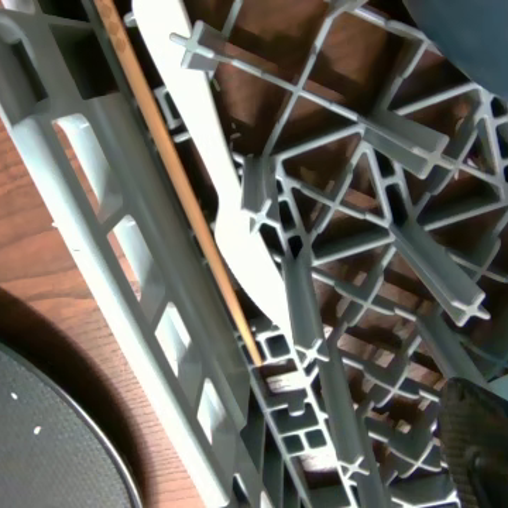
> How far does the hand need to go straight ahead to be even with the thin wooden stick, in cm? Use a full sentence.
Moving straight along its axis, the tool tip reaches the level of the thin wooden stick after 14.2 cm.
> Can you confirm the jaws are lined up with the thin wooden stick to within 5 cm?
No.
